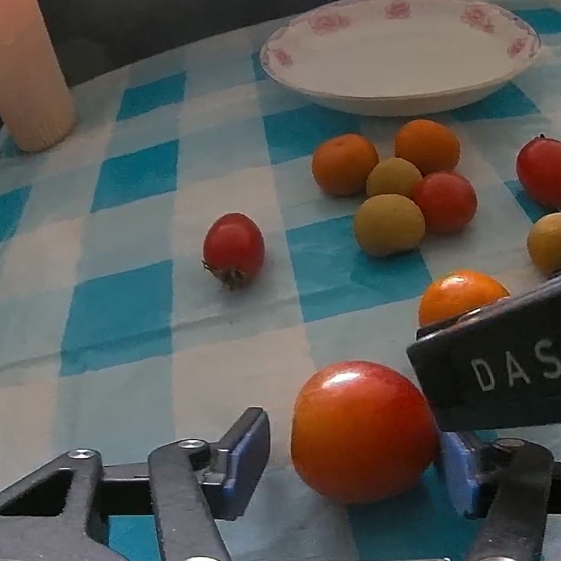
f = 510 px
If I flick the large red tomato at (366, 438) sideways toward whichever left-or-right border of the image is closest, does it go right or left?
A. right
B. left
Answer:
A.
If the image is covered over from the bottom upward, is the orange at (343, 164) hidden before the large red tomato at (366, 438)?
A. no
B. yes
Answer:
A.
